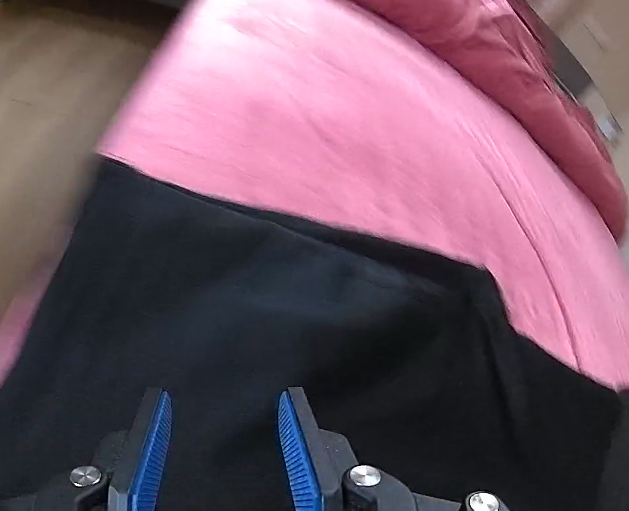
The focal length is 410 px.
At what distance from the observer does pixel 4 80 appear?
31.05 inches

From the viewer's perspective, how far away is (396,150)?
18.12 inches

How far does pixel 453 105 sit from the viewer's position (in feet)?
2.504

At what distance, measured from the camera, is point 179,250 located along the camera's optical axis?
8.44 inches

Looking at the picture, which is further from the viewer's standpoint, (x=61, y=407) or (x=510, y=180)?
(x=510, y=180)

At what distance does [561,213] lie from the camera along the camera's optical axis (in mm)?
831

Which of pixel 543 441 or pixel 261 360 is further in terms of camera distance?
pixel 543 441

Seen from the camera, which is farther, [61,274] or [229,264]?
[229,264]

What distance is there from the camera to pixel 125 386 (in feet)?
0.522

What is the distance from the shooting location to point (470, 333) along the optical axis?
0.321 m

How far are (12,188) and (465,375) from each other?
832 millimetres

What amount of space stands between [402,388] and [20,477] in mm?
217

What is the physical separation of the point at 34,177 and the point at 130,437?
83.6 centimetres

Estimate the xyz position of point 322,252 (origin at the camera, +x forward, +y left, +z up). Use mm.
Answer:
(270, -5, 2)

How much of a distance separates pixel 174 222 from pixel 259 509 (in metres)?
0.160

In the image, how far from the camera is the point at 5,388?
12.8 cm

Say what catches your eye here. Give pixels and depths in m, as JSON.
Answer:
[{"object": "pink sheet", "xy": [298, 91], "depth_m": 0.423}, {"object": "bunched dark pink duvet", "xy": [464, 12], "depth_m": 0.989}]

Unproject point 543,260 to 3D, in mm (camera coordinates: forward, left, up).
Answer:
(565, -359, -1)
